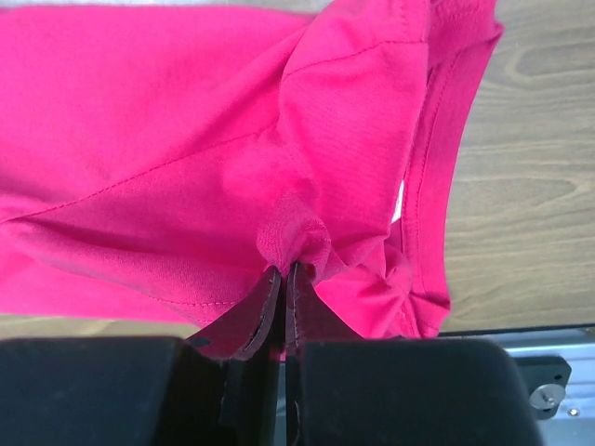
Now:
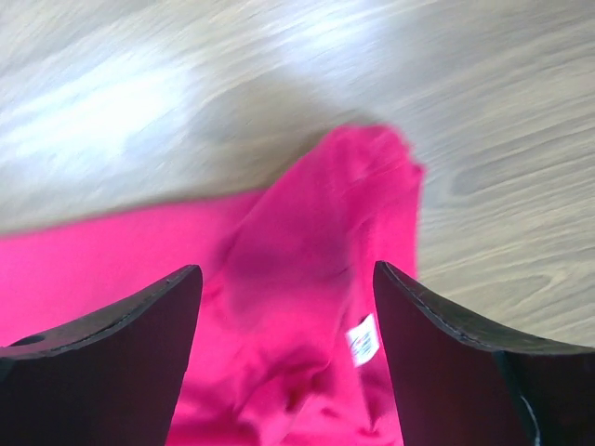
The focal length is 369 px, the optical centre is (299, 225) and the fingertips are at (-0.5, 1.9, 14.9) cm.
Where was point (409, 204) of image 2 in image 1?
[480, 60]
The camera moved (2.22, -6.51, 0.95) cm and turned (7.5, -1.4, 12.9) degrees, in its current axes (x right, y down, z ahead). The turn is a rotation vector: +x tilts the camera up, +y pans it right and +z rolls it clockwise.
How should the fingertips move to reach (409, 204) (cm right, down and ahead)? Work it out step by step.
In image 1: (480, 60)
Lens distortion: small
Without the rotation = (480, 60) rotated by (-7.5, 1.4, -12.9) degrees = (447, 78)
Shift in y = 78 - 204 = -126 px
Pixels from centre = 78 - 225 = -147 px
Depth = (focal length · move down - pixels from centre · move ahead) / shift = (369 · (-6.51) - (-147) · 0.95) / (-126) = (-2402.19 - (-139.65)) / (-126) = -2262.54 / (-126) = 18.0 cm
Right of the camera = (x - centre x) · depth / focal length = (409 - 299) · 18.0 / 369 = 5.4 cm
Down from the camera = (y - centre y) · depth / focal length = (204 - 225) · 18.0 / 369 = -1.0 cm
Offset = (right, down, depth) - fingertips = (5.4, -1.0, 18.0) - (-0.5, 1.9, 14.9) = (5.9, -2.9, 3.1) cm
Would the fingertips close on that exact spot? no
